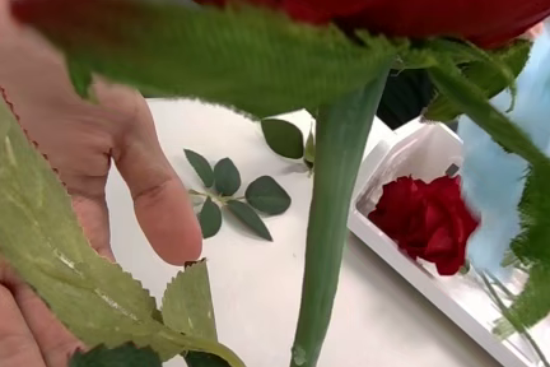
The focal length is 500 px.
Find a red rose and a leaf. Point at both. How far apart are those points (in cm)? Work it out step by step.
Red rose: at (438, 222), depth ≈ 53.4 cm
Leaf: at (264, 194), depth ≈ 54.5 cm
Offset across the image ≈ 18.9 cm
Depth offset = 54.5 - 53.4 = 1.1 cm
Distance = √(offset across the image² + depth offset²) = √(18.9² + 1.1²) = 18.9 cm
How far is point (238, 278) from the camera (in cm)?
44.6
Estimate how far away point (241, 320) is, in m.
0.41
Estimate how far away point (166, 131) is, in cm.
54.3
